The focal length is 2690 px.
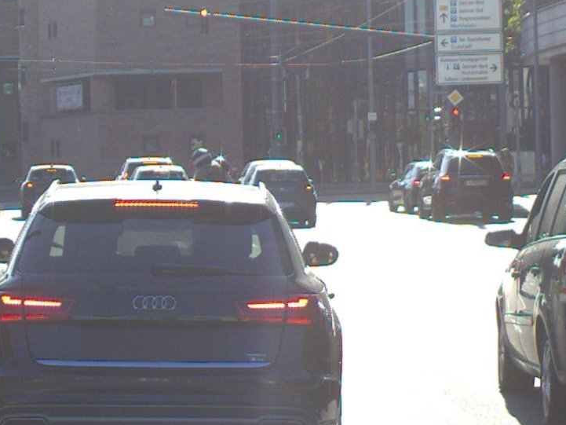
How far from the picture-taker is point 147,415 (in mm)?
11998

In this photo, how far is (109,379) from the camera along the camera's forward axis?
12014mm

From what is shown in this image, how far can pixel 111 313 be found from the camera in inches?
476

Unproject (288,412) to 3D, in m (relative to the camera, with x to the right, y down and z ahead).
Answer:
(0.02, 0.89, 12.08)

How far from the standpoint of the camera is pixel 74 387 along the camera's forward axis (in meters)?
12.1

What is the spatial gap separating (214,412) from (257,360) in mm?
344

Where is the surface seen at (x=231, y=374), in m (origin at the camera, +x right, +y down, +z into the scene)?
(-0.23, 0.72, 12.07)

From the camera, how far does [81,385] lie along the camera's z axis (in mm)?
12045

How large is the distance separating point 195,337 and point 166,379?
227mm

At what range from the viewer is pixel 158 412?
12.0 meters

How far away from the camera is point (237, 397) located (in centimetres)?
1197

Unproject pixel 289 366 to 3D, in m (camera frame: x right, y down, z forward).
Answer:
(0.03, 0.69, 12.10)

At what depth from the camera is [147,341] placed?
12067 mm

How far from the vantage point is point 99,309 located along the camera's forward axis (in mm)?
12023
